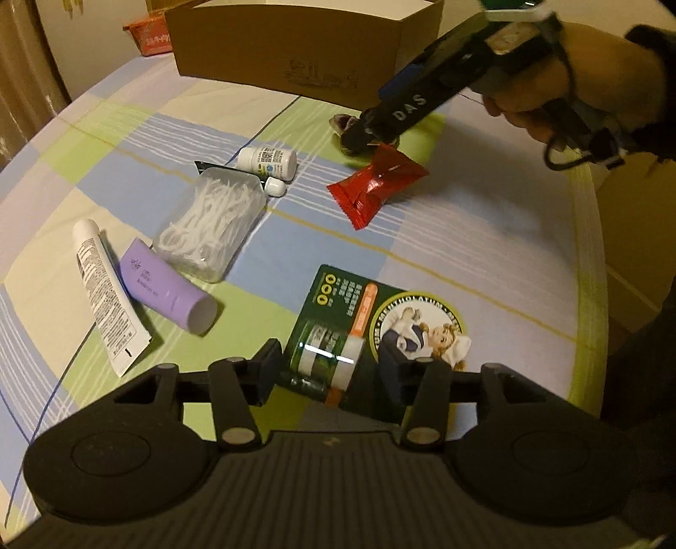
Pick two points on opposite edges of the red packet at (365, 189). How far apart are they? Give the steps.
Actual size ~ 6.7 cm
Edge pixels: (342, 209), (407, 157)
Size in pixels = sqrt((407 - 342)**2 + (209 - 157)**2) = 83 px
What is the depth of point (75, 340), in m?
0.184
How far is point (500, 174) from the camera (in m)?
0.282
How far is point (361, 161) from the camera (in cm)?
27.9
